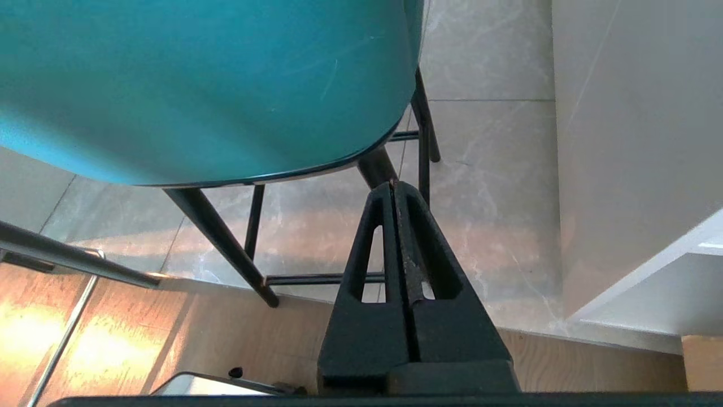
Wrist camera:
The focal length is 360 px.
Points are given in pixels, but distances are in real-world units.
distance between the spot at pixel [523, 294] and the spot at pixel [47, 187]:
1446 mm
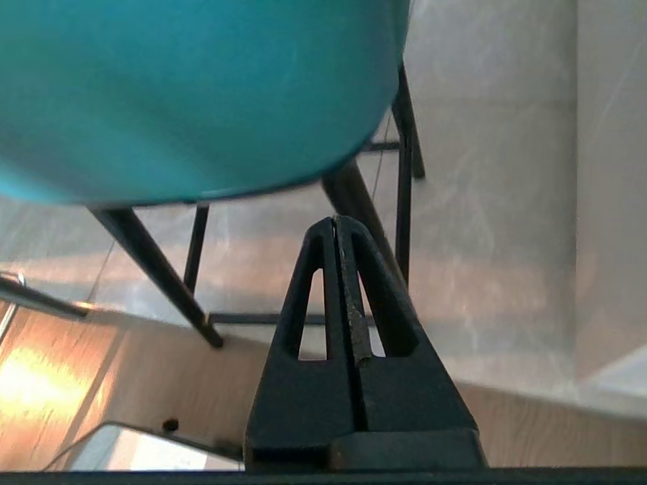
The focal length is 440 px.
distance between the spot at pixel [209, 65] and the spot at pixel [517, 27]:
1128 mm
